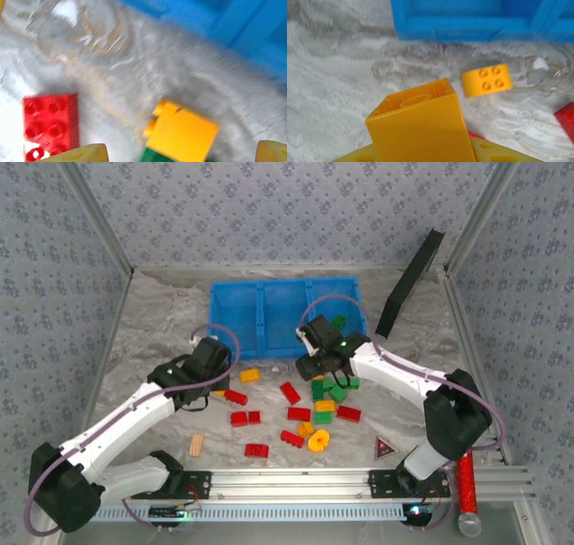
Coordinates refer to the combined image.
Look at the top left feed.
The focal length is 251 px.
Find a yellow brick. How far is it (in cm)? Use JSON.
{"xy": [182, 135], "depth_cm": 16.1}
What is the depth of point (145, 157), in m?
0.172
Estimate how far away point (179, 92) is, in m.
0.194
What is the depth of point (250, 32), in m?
0.126
